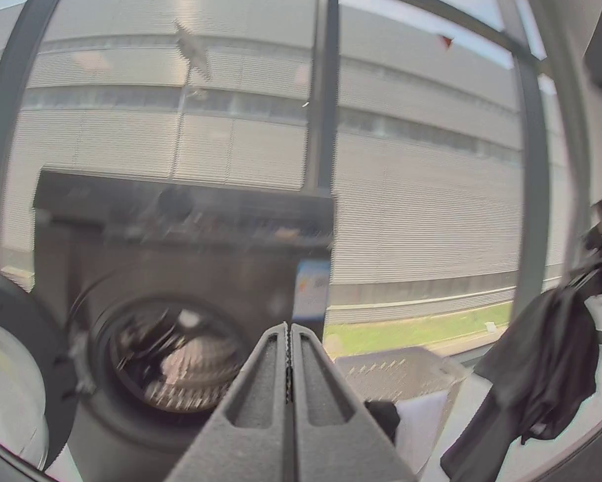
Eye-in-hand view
Which of the two, the surface at (102, 304) or the surface at (478, 180), is further from the camera? The surface at (478, 180).
Tell me the depth offset from the surface at (91, 299) to the surface at (393, 147). Around 0.666 meters deeper.
How far back from the lens is the surface at (431, 125)? The camera is 1.091 meters from the surface at (431, 125).
what is distance of the surface at (154, 210) to the camera It's 0.388 meters away.
Distance of the surface at (394, 281) from the lens? It's about 1.139 meters away.
Please give distance of the surface at (91, 299) from the surface at (154, 210). Best guess: 0.215 meters.
